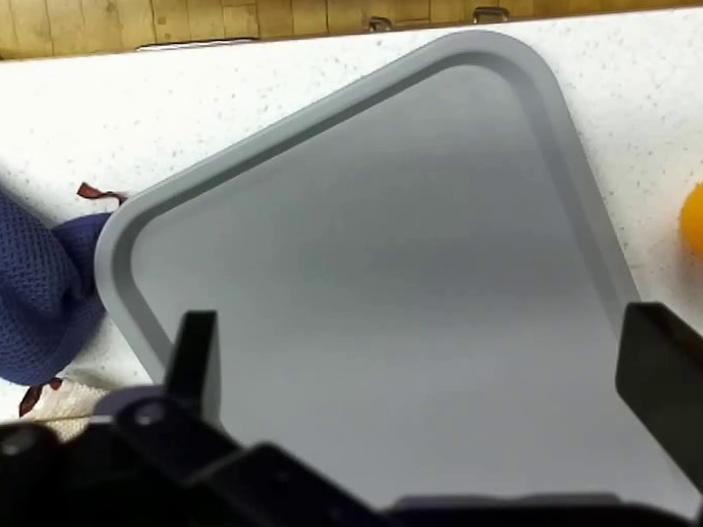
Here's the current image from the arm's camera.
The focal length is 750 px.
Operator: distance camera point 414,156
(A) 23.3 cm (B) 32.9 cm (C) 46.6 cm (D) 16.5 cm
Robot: C
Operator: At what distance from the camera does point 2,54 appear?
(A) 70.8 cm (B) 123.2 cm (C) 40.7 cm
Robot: B
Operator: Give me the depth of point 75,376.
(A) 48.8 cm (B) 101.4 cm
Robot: A
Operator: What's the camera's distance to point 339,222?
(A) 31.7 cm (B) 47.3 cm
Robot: B
